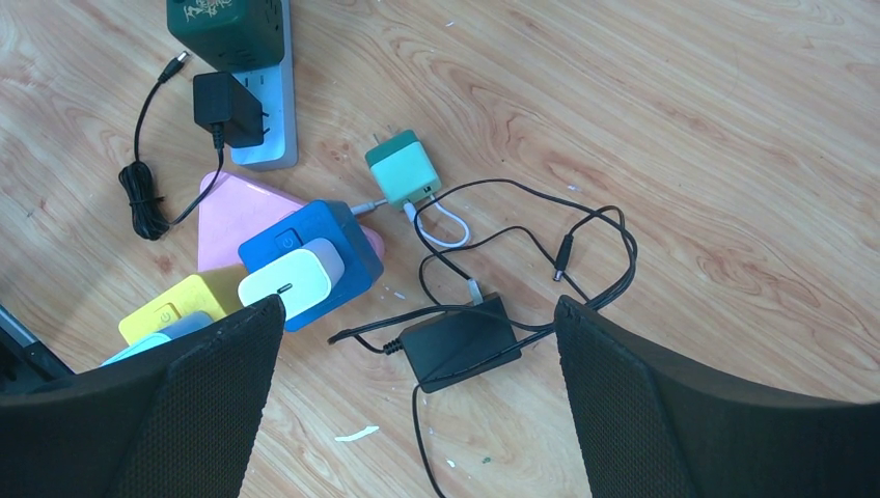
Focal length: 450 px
If this image were projected onto a thin screen and watched from behind the screen, would the green charger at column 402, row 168 appear to the right or left of the black plug adapter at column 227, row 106?
left
Suppose the robot spins its wrist half a turn around the camera's viewing axis. Would the black plug adapter then appear right or left of the green charger?
right
